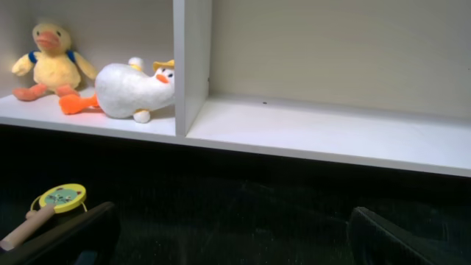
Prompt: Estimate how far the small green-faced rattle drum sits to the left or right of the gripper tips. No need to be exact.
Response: The off-center distance of the small green-faced rattle drum from the gripper centerline is 22 cm left.

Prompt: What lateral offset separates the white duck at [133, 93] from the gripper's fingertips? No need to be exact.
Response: The off-center distance of the white duck at [133, 93] from the gripper centerline is 15 cm left.

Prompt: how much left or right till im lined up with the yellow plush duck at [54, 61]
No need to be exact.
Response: Taken left-right from the claw, the yellow plush duck at [54, 61] is located 31 cm left.

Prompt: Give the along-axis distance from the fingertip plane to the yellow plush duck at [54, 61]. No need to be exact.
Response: The forward offset of the yellow plush duck at [54, 61] from the gripper's fingertips along the gripper's pointing direction is 30 cm.

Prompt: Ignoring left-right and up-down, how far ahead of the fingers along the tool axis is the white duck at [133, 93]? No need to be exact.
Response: Depth-wise, along the approach, the white duck at [133, 93] lies in front of the fingers by 21 cm.

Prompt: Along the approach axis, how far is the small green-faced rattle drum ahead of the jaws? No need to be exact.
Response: To be level with the small green-faced rattle drum, the gripper must still advance 12 cm.

